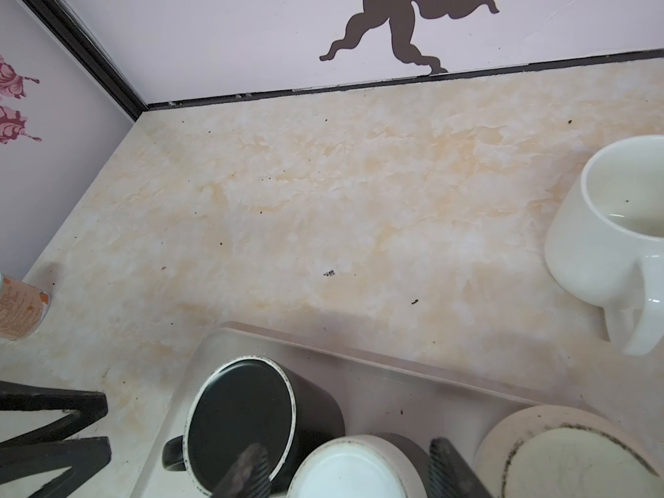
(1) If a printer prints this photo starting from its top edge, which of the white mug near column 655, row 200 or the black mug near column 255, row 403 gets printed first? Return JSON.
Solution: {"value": "the white mug"}
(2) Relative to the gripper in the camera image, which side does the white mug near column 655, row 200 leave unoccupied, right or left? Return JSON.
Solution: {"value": "left"}
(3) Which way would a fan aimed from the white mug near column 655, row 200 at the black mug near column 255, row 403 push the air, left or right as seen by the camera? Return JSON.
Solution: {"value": "left"}
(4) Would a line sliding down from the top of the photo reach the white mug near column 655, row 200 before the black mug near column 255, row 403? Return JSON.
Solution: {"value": "yes"}
